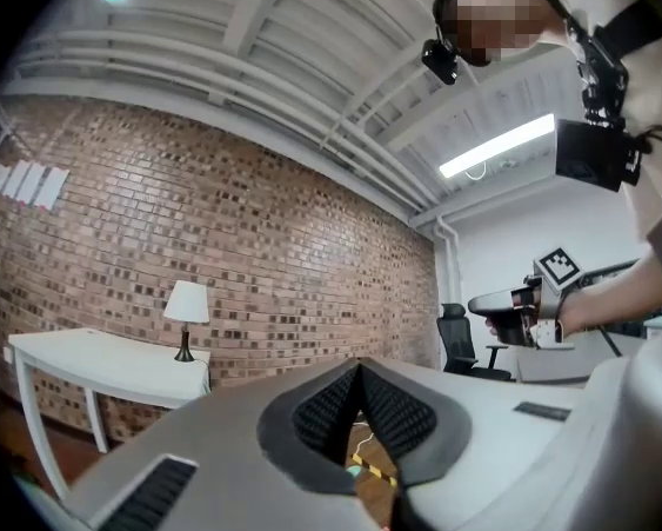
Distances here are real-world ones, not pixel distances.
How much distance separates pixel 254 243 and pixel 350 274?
2.795ft

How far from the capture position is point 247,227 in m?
1.16

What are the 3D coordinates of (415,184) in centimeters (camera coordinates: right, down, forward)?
(94.7, -93.8, 179.1)

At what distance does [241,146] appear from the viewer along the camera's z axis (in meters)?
1.22

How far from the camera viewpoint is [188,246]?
0.93 m

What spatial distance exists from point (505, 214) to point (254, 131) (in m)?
3.14

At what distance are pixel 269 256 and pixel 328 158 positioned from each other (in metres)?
1.25

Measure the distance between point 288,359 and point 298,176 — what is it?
1473 millimetres

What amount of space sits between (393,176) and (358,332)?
163.9 centimetres

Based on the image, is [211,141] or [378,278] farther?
[378,278]

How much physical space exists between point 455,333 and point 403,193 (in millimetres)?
1896

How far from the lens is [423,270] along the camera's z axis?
2393mm

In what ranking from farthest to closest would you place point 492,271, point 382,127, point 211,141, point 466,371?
1. point 492,271
2. point 382,127
3. point 466,371
4. point 211,141

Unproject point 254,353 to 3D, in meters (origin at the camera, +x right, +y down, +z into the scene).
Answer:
(-0.491, 0.552, 1.017)

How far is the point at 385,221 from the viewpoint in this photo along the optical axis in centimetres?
206.6

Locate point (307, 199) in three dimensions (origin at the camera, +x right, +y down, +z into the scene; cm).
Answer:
(-20.6, -56.6, 148.2)

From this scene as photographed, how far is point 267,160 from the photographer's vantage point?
4.371ft

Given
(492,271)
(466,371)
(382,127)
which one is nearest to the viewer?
(466,371)

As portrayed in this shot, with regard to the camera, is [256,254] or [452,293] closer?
[256,254]

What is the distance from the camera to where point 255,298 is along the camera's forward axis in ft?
3.62

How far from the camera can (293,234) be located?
1347mm

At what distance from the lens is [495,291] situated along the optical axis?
1757 millimetres

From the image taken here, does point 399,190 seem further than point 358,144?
Yes
